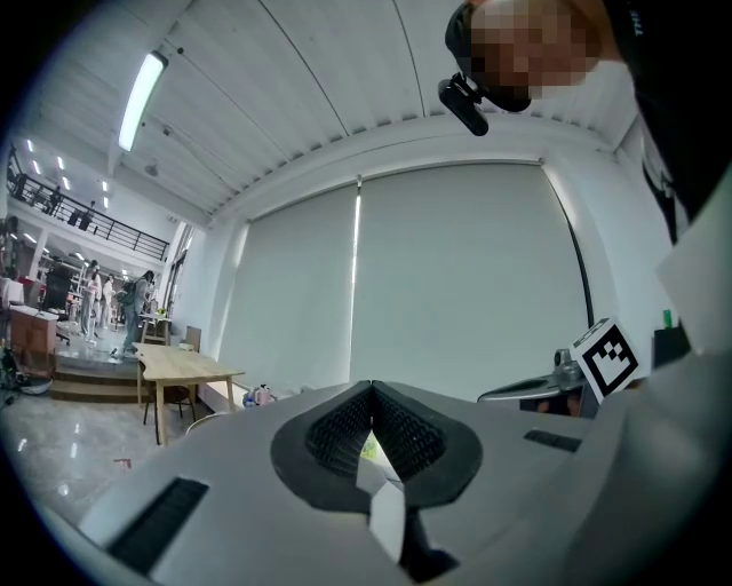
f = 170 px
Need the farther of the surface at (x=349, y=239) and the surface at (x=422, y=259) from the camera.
The surface at (x=349, y=239).
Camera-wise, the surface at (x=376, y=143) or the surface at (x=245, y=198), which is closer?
The surface at (x=376, y=143).
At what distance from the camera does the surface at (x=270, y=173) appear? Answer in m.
1.65 meters.
